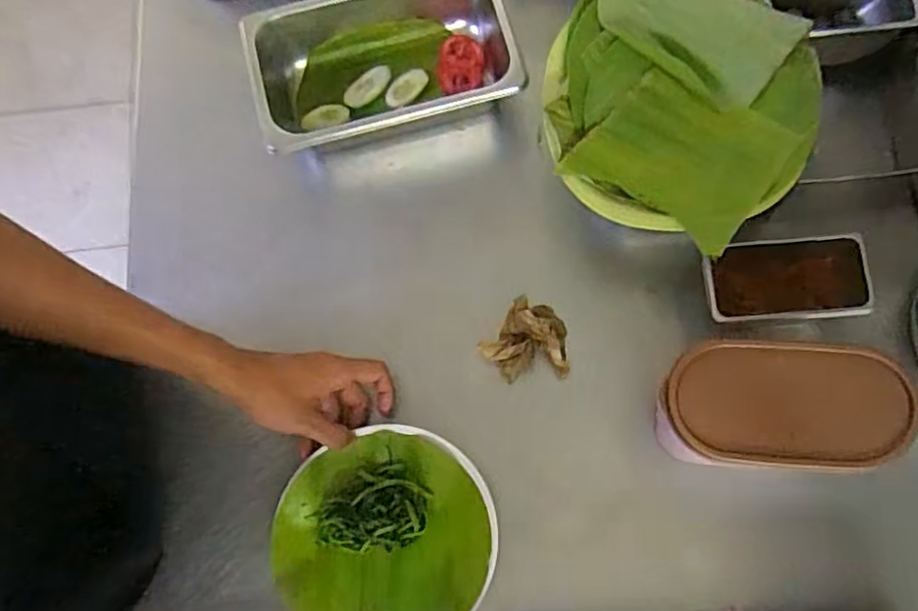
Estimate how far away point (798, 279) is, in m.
0.555
